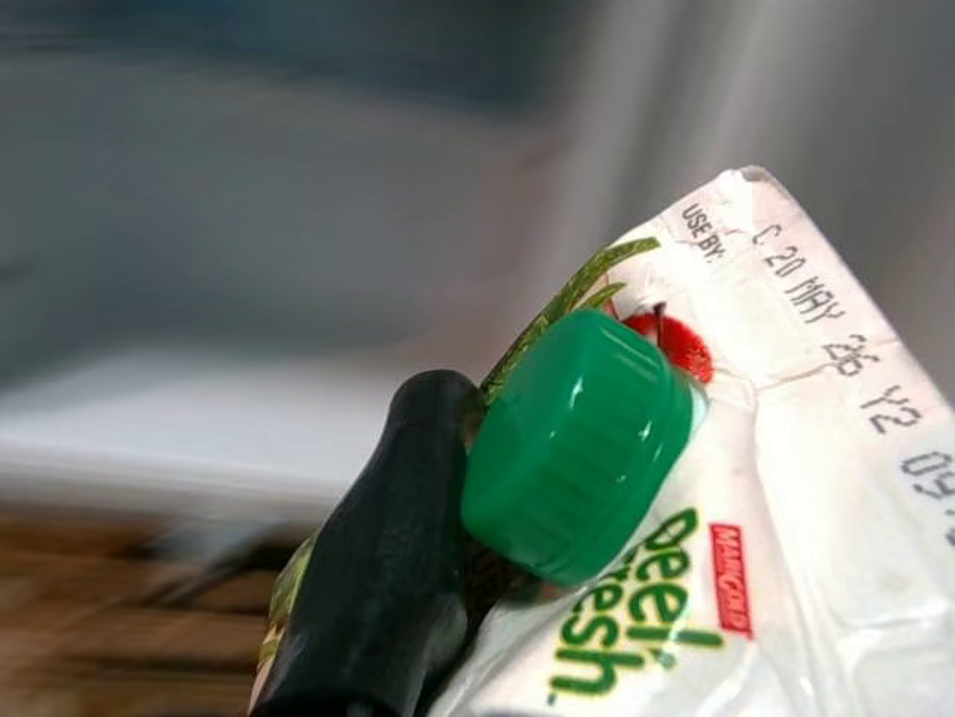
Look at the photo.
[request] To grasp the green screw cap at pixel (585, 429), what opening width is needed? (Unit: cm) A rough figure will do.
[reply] Approximately 2 centimeters
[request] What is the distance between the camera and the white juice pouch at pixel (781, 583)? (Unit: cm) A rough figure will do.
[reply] Approximately 6 centimeters
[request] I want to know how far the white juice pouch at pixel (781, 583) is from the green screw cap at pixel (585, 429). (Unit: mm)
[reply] Approximately 25 millimeters
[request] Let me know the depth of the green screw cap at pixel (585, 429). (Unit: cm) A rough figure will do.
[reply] Approximately 6 centimeters
